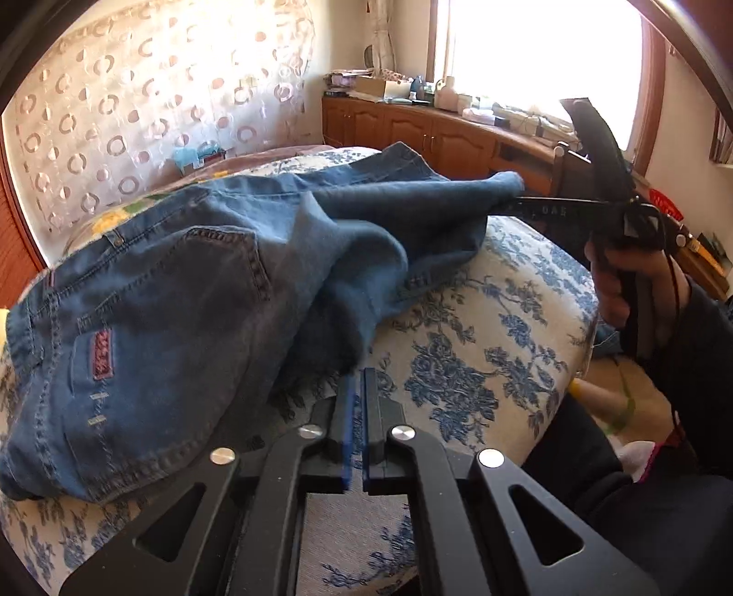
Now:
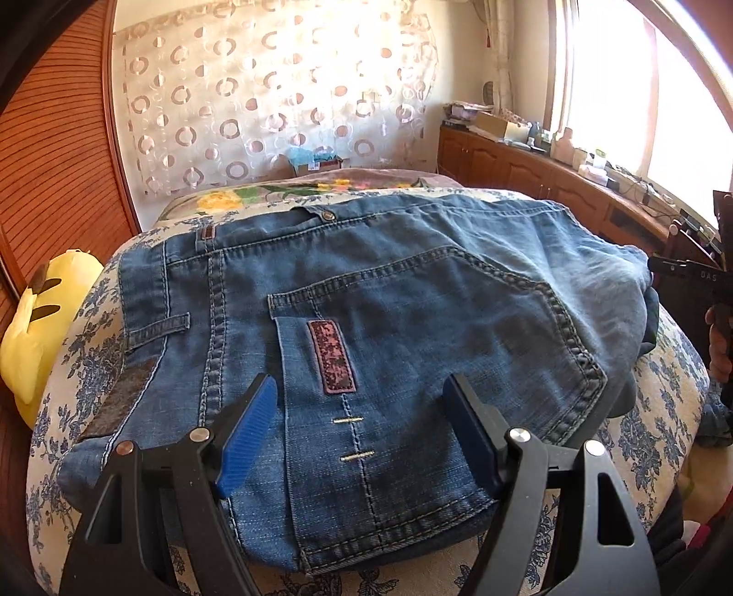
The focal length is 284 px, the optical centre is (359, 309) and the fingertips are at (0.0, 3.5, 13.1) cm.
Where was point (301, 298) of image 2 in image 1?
[96, 316]
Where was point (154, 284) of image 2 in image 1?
[25, 333]
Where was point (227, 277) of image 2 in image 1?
[59, 314]
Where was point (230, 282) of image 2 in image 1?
[61, 317]
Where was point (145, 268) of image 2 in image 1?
[20, 323]
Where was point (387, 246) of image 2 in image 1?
[152, 253]
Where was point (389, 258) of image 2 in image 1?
[150, 264]
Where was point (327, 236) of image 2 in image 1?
[118, 260]
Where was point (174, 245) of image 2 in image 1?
[32, 298]
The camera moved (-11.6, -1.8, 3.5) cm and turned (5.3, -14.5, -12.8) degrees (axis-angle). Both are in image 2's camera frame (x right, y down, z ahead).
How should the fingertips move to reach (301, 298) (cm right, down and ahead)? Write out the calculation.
Match in image 1: (96, 316)
Lens distortion: too large to triangulate
Depth by eye ≈ 14.8 cm
Right of the camera = (x - centre x) × depth / focal length = (301 - 359) × 14.8 / 284 = -3.0 cm
Down from the camera = (y - centre y) × depth / focal length = (298 - 309) × 14.8 / 284 = -0.6 cm
Offset = (right, down, depth) - fingertips = (-3.0, -0.6, 14.8) - (0.0, 3.5, 13.1) = (-3.0, -4.1, 1.7) cm
Is that point where the fingertips would close? no
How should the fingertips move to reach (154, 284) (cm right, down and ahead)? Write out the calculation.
Match in image 1: (25, 333)
Lens distortion: too large to triangulate
Depth by eye ≈ 15.9 cm
Right of the camera ≈ -14.3 cm
Down from the camera ≈ -1.7 cm
Offset = (right, down, depth) - fingertips = (-14.3, -1.7, 15.9) - (0.0, 3.5, 13.1) = (-14.3, -5.2, 2.8) cm
Is that point where the fingertips would close? no
